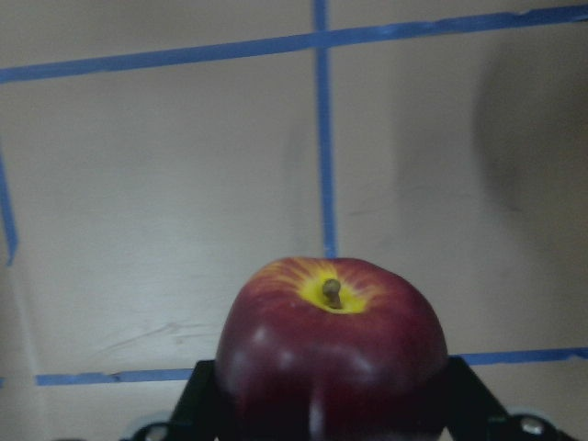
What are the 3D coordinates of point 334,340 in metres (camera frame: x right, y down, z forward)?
(0.011, 0.035, 0.126)

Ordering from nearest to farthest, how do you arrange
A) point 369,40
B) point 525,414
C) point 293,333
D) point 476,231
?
point 525,414 < point 293,333 < point 369,40 < point 476,231

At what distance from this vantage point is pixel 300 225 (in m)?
0.309

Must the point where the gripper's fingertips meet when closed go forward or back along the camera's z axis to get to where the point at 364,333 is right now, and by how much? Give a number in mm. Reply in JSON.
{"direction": "back", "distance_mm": 32}

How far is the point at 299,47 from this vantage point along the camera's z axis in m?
0.285

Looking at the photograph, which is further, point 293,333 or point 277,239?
point 277,239

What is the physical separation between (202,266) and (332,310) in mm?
200

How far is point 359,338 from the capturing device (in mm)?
127

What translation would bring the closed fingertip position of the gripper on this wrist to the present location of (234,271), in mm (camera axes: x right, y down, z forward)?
(-58, -20, 160)

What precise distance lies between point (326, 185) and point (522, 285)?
0.522 ft

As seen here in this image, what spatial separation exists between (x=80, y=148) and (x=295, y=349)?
25.6 cm

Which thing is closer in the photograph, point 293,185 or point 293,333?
point 293,333

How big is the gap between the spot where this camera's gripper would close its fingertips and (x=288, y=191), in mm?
165

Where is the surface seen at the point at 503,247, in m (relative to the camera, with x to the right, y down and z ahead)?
(0.148, 0.019, 0.304)

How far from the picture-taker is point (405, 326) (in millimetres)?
132

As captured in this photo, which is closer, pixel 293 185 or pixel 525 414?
pixel 525 414

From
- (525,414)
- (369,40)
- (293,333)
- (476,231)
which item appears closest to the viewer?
(525,414)

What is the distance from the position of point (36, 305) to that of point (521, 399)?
1.262 ft

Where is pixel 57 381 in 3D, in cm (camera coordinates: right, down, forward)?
(-19.6, 13.2, 34.9)

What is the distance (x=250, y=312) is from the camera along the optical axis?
0.455 feet

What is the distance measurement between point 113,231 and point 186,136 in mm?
92

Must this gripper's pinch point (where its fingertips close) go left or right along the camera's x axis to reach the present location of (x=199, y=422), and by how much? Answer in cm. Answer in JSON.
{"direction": "left", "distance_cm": 3.9}

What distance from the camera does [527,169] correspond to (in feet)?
0.956

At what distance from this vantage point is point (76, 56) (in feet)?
0.967

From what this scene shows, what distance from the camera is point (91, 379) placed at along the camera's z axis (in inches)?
13.64

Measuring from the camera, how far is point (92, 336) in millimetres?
338

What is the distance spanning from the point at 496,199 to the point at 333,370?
225 mm
